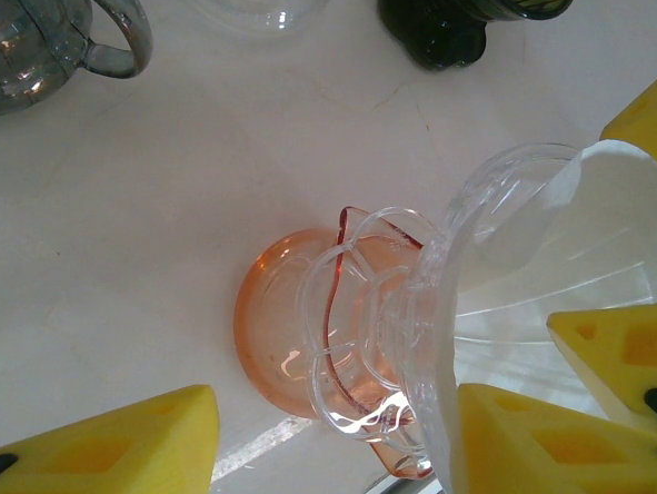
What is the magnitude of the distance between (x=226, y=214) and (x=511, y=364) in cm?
16.1

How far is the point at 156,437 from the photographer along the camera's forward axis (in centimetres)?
6.9

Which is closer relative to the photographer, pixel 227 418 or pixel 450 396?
pixel 450 396

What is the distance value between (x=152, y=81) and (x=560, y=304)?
0.720ft

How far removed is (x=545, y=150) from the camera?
0.360 metres

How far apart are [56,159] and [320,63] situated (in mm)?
162

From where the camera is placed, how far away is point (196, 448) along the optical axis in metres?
0.082

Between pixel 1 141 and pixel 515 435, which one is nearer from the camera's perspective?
pixel 515 435

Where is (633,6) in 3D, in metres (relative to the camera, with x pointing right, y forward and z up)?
(0.314, 0.445, 0.248)

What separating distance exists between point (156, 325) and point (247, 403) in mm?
64

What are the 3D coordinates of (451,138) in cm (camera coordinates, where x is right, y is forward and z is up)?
(9.0, 31.8, 7.9)

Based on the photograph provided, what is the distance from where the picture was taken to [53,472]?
6.0 centimetres

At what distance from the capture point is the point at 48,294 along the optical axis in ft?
0.658

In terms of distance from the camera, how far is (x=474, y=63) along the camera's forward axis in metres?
0.337

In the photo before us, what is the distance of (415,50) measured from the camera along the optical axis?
305 millimetres

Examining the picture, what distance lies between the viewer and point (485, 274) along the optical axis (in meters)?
0.147

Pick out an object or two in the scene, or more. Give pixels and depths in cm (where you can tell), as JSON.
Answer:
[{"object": "grey glass jug", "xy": [28, 28]}, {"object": "dark green cup", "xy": [461, 17], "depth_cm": 29.5}]

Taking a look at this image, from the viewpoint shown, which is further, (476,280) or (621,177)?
(476,280)
